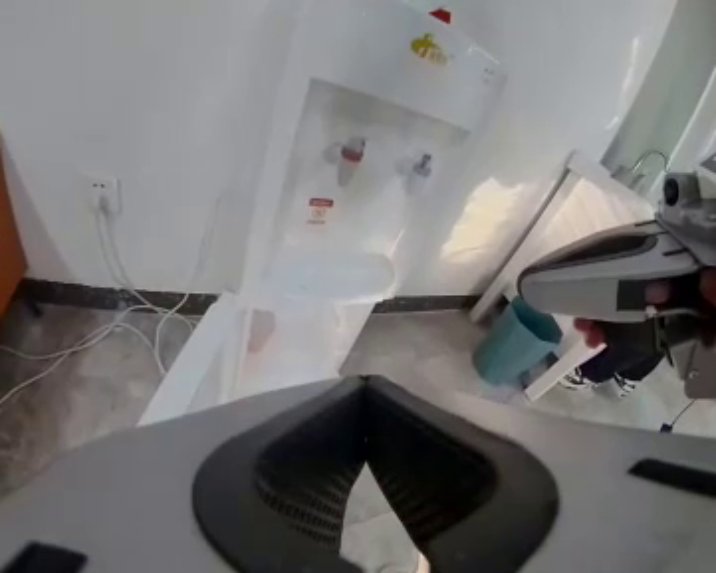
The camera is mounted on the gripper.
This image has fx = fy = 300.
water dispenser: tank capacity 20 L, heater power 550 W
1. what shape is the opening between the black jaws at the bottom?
It's roughly a diamond shape.
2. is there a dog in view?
No, no dog.
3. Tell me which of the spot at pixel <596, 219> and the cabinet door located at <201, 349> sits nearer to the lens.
It's the cabinet door located at <201, 349>.
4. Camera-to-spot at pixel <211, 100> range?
Roughly 17.8 inches from the viewpoint.
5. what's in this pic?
A wrist or gripper camera view of a white water dispenser with its lower door open against a white wall, with gripper jaws in the foreground, a teal bin and another gripper device at right.
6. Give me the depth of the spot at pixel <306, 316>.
Roughly 29.3 inches from the viewpoint.
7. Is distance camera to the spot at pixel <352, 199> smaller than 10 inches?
No.
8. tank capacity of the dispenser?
20 L
